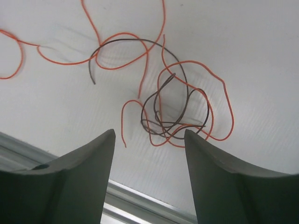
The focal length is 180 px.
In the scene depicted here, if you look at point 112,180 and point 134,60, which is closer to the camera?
point 134,60

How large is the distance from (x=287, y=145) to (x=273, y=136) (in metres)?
0.022

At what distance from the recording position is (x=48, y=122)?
0.282 metres

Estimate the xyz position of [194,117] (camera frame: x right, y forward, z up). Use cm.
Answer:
(6.0, 25.9, -0.8)

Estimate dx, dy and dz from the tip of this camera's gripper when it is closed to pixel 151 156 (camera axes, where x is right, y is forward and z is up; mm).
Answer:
(1, 124, -48)

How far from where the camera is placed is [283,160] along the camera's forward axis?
10.01 inches

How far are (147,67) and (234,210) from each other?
216 mm

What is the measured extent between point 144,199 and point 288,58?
282 millimetres

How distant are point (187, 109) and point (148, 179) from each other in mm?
121

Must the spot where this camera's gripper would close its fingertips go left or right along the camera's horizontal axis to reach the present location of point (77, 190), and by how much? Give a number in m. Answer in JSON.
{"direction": "left", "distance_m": 0.030}

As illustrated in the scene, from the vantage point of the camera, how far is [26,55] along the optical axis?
0.271 meters

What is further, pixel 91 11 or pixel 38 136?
pixel 38 136

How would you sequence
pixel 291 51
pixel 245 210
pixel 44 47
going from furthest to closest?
pixel 44 47
pixel 291 51
pixel 245 210

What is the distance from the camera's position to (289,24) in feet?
0.768

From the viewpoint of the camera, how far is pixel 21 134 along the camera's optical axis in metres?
0.290

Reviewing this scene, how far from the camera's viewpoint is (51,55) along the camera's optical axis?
0.876 ft

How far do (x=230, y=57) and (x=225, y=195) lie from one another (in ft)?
0.712

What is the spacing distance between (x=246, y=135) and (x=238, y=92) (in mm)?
59

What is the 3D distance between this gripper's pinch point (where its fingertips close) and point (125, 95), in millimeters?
127

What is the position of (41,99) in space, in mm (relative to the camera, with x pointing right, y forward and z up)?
(-166, 278, 19)

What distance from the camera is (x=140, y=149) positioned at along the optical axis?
0.898 ft

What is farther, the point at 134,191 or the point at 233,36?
the point at 134,191

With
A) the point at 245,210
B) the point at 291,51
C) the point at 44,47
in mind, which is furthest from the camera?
the point at 44,47

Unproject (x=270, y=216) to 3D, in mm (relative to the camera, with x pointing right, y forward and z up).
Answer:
(33, 50, -29)

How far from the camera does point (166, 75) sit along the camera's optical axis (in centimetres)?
25.6

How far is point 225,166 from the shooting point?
0.261ft

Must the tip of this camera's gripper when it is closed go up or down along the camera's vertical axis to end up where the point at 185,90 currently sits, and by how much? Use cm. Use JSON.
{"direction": "up", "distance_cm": 4.8}
